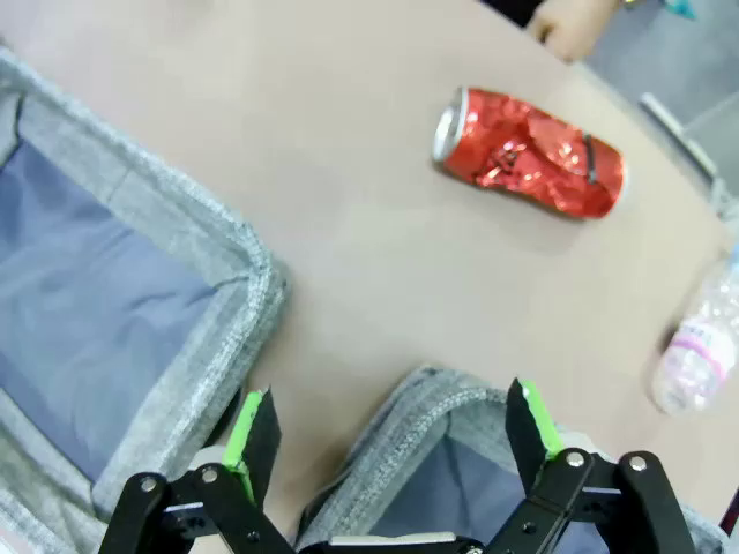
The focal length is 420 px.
- Between point (x=610, y=278) and point (x=31, y=474), which is nearer the lens?
- Point (x=31, y=474).
- what depth is point (x=114, y=169) at
Give it in cm.
- 23.1 cm.
- Looking at this photo, is point (x=34, y=159) or point (x=166, y=494) farther from where the picture was taken?
- Point (x=34, y=159).
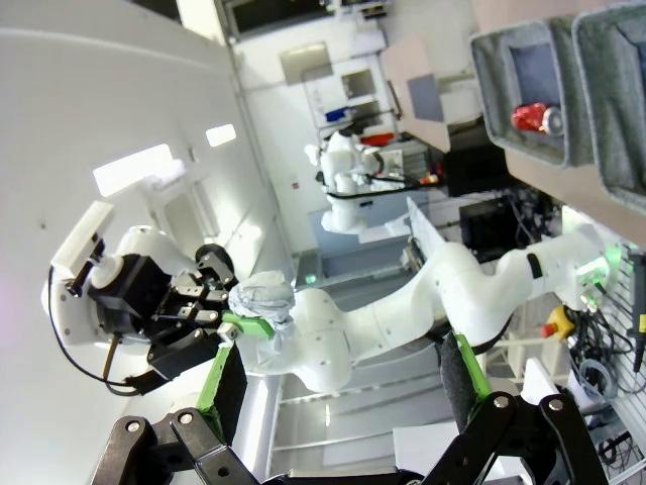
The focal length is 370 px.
- Between point (x=166, y=73) and point (x=374, y=37), which is nearer the lens?
- Point (x=166, y=73).
- what depth is point (x=229, y=66) at
Give it in cm.
- 513.6 cm.
- Looking at this photo, is point (x=245, y=153) or point (x=307, y=230) farther from where the picture was taken?
- Point (x=307, y=230).
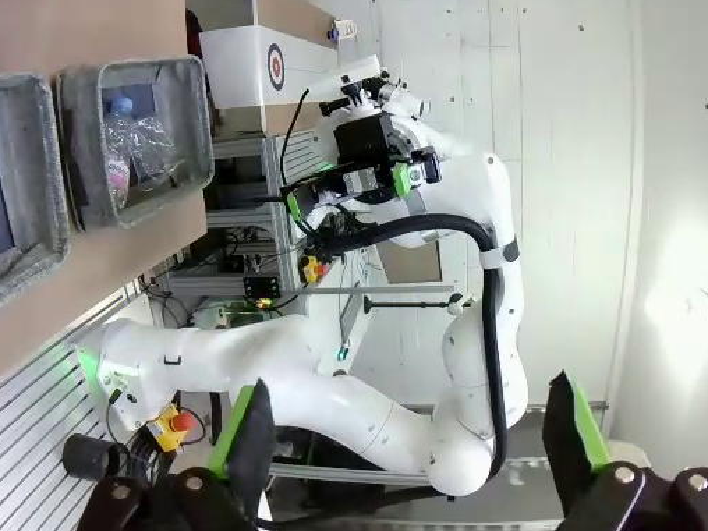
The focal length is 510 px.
- Between point (x=226, y=259) and point (x=639, y=397), which is nearer the lens?
- Point (x=226, y=259).
- what depth is point (x=541, y=116) at
Give it in cm.
- 316.6 cm.
- Looking at this photo, is point (x=541, y=456) or point (x=16, y=66) farther from where the picture was taken?
- Point (x=541, y=456).
